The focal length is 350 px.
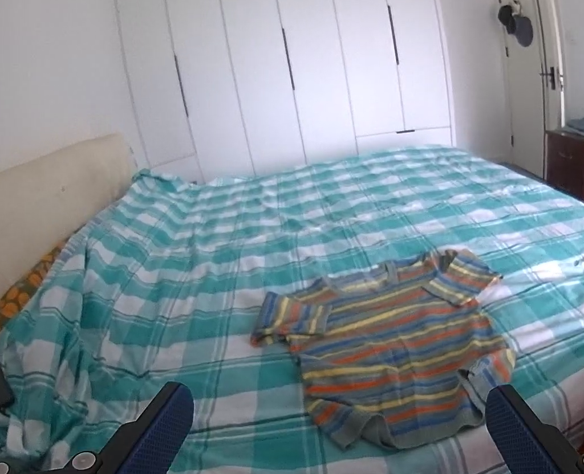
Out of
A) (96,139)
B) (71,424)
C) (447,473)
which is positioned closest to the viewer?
(447,473)

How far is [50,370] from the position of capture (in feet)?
1.78

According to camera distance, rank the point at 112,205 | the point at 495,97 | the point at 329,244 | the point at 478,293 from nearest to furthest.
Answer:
the point at 478,293
the point at 329,244
the point at 112,205
the point at 495,97

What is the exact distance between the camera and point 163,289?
0.95m

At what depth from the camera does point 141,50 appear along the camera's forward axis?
2229mm

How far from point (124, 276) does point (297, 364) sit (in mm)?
611

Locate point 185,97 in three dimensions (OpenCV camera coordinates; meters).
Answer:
(-0.809, -1.050, 2.401)

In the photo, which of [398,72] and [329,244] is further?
[398,72]

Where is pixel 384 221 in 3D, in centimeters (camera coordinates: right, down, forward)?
(29.0, -5.3, 108.6)

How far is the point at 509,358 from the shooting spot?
0.45 meters

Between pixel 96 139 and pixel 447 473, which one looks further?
pixel 96 139

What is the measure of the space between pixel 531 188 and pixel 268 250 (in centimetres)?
99.6

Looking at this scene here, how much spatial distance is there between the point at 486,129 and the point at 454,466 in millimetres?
3448

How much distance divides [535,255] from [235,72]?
2.30 m

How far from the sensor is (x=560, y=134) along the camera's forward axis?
1.77 meters

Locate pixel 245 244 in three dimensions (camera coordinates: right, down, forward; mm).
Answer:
(-151, 23, 1139)

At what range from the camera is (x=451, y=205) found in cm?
107.5

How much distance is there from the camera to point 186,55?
7.492 ft

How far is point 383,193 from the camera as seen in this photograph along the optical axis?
1.32 metres

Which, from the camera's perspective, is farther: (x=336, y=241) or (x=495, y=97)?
(x=495, y=97)

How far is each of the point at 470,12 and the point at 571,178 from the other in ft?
6.47

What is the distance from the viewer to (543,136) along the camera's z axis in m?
2.48

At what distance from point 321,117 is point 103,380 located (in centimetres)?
231.4
